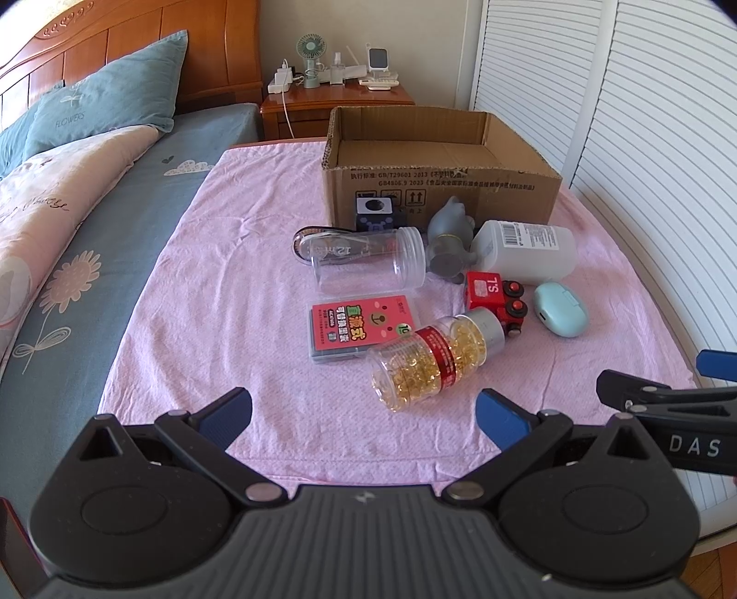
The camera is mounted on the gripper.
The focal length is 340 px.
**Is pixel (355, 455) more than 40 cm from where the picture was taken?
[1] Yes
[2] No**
[2]

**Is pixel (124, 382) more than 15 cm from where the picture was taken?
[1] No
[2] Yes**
[2]

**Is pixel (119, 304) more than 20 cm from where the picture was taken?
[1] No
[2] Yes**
[2]

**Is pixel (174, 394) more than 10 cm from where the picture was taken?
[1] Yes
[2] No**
[1]

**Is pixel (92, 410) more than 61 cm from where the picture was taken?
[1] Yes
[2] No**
[2]

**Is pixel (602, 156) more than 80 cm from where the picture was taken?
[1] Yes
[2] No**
[2]

